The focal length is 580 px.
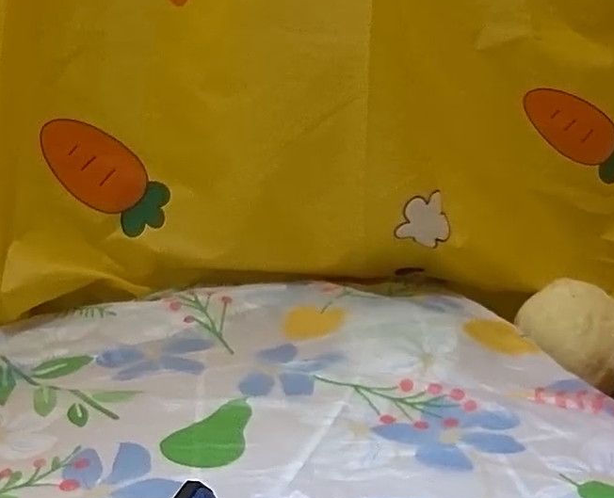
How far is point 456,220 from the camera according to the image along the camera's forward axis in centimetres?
59.9

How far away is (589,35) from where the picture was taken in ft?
2.018

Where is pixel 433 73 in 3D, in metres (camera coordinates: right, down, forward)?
(0.127, -0.189, 0.582)

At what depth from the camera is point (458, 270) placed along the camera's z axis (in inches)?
24.91

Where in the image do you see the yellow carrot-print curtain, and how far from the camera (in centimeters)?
(437,18), 58.8 centimeters

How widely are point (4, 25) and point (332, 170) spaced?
0.353m

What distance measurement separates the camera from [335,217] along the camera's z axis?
584mm

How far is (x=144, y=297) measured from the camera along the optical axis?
2.020 feet

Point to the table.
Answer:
[343, 413]

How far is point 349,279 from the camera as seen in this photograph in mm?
651

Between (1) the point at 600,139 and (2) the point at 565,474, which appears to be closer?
(2) the point at 565,474

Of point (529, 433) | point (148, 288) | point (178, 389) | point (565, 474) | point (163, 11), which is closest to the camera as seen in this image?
point (565, 474)

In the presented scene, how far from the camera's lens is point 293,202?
582mm

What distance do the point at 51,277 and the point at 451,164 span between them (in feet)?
1.425

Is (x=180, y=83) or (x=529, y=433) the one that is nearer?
(x=529, y=433)

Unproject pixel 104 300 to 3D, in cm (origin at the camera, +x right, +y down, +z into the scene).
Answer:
(-22.7, 5.0, 61.0)

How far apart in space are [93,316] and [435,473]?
1.254 feet

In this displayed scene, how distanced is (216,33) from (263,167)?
0.145 metres

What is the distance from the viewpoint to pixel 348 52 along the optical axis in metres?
0.510
